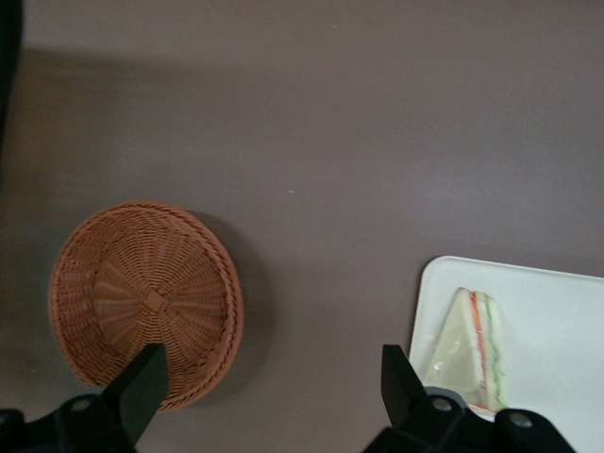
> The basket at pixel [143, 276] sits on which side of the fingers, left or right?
left
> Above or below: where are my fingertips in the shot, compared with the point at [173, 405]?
Above.
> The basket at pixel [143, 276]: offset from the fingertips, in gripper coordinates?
Left by 22.3 centimeters / down by 7.5 centimeters / forward by 36.9 centimeters.
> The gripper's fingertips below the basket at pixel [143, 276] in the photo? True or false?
True.
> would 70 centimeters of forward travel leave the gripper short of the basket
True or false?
False.
